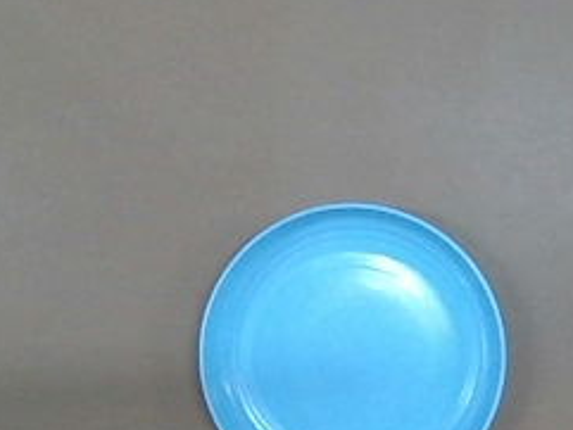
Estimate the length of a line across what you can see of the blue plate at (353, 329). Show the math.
True span ≈ 19.6 cm
Opposite edges: (200, 356), (505, 356)
Span in the image = 505 - 200 = 305 px
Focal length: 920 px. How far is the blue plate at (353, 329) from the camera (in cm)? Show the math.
Distance from the camera = focal length * true span / span in the image = 920 * 19.6 / 305 = 59.1 cm
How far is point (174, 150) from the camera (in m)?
0.608
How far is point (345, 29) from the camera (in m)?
0.598
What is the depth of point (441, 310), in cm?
60.5
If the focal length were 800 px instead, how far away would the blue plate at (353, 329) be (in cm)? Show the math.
Distance from the camera = focal length * true span / span in the image = 800 * 19.6 / 305 = 51.4 cm
